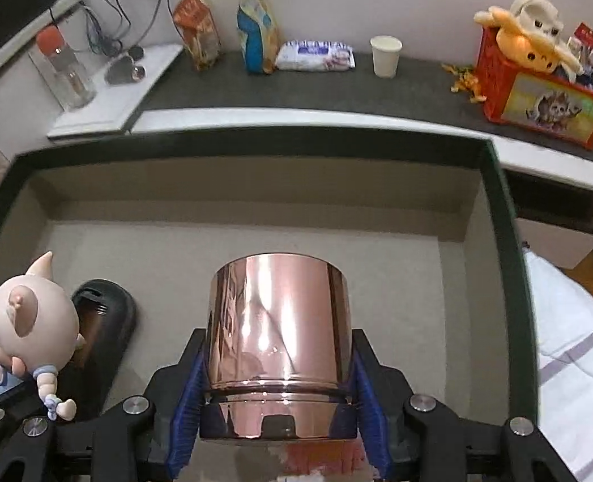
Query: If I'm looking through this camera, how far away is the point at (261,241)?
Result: 18.3 centimeters.
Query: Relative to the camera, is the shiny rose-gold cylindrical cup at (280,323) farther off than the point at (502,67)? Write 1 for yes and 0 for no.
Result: 0
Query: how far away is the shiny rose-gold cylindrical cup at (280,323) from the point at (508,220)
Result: 9.5 centimeters.
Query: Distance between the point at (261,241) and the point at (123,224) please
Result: 9.1 centimeters.
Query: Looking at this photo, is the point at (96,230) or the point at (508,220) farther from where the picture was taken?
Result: The point at (96,230).
